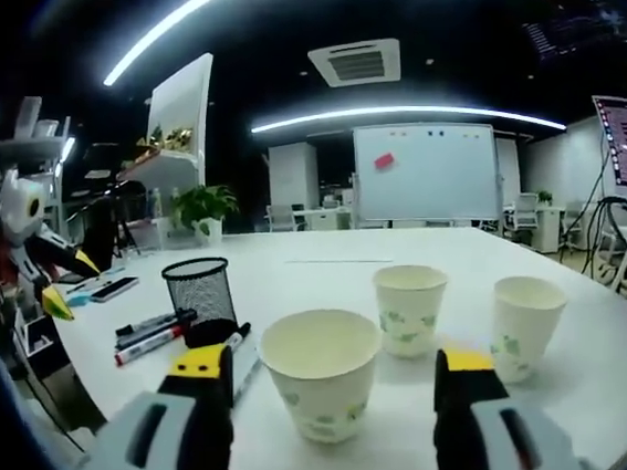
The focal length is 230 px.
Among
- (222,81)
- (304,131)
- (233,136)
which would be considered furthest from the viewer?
(304,131)

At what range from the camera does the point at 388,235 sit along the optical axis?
96.4 cm

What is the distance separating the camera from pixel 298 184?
6.10 metres

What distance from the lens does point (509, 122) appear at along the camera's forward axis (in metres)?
3.44

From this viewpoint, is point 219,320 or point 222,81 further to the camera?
point 222,81

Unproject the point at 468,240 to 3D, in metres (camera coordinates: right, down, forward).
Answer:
(0.553, 0.018, 0.704)

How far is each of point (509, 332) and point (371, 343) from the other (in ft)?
0.37

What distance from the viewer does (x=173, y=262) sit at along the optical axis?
29.72 inches

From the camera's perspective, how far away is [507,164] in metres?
4.27

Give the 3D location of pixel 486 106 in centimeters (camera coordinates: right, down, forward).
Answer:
(307.4, -240.5, 290.0)

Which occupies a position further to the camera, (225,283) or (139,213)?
(139,213)

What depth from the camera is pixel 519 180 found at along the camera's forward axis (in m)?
4.21

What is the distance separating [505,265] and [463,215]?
0.90 m

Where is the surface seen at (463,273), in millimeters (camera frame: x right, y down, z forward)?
(305, 79, 399)

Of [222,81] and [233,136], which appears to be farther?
[233,136]

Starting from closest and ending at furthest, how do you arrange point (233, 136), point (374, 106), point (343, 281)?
1. point (343, 281)
2. point (374, 106)
3. point (233, 136)

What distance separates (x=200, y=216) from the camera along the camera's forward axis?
1013 millimetres

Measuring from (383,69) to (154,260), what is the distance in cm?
287.1

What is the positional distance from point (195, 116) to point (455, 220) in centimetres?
176.8

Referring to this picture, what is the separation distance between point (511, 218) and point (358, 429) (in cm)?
395.6

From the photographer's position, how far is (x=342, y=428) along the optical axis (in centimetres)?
10.4

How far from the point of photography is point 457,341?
0.20 metres

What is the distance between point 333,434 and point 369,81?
3.29 metres
